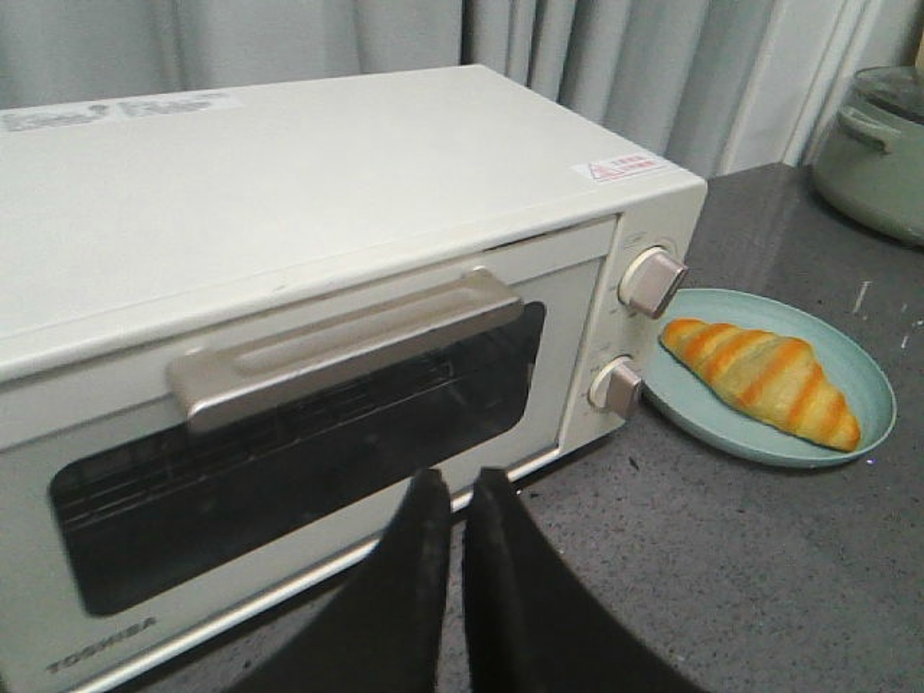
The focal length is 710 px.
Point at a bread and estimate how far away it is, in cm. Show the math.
Location: (765, 374)
Opposite edges: (748, 415), (782, 337)
Span in the image = √((782 − 748)² + (415 − 337)²) = 85 px
Real span ≈ 6.5 cm
Depth = focal length × real span ÷ span in the image = 710 × 6.5 ÷ 85 = 54.3 cm
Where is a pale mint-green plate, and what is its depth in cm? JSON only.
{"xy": [679, 393], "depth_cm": 53.9}
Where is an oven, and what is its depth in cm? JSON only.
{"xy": [254, 340], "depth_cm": 24.9}
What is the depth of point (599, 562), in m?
0.41
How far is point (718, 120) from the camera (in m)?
0.86
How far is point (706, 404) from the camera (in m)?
0.53
